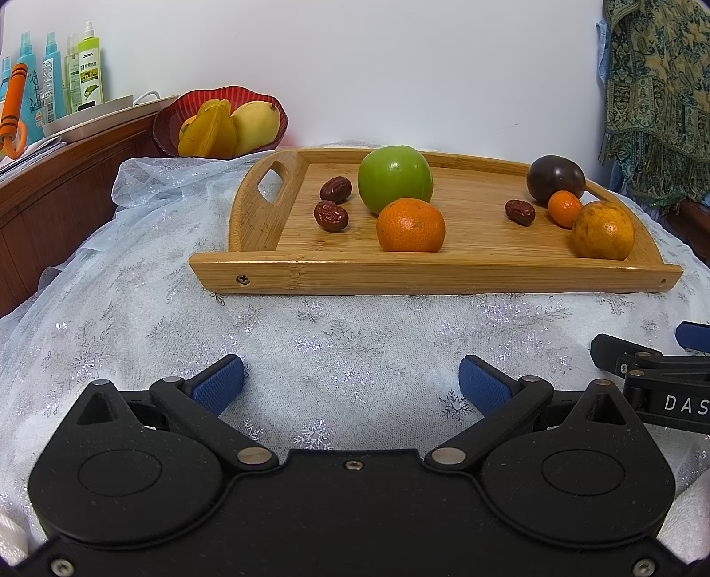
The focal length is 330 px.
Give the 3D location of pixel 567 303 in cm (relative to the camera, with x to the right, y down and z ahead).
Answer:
(13.9, 1.6, 18.3)

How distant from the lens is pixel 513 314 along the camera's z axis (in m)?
0.178

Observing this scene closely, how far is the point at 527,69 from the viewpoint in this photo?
20.27 inches

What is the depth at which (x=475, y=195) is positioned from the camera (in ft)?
1.032

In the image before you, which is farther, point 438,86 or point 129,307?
point 438,86

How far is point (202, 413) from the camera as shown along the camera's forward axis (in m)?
0.073

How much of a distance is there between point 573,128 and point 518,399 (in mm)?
779

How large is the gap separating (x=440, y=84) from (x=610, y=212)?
1.622 ft

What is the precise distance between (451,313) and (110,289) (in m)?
0.244

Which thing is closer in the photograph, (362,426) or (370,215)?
(362,426)

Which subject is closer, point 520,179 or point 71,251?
point 71,251

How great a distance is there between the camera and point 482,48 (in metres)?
0.500

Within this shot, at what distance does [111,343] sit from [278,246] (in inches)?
5.14

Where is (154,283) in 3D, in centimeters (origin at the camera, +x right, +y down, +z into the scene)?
(-14.2, 0.3, 20.6)

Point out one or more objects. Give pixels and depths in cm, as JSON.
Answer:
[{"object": "green apple", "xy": [395, 179], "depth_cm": 23.0}, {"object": "white snowflake-patterned cloth", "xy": [346, 337], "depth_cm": 16.8}, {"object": "bamboo tray", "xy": [444, 277], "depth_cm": 18.1}]

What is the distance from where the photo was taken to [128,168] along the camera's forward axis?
31.4 centimetres

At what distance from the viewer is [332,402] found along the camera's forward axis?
0.139 m

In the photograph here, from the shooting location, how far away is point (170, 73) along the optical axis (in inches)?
19.96
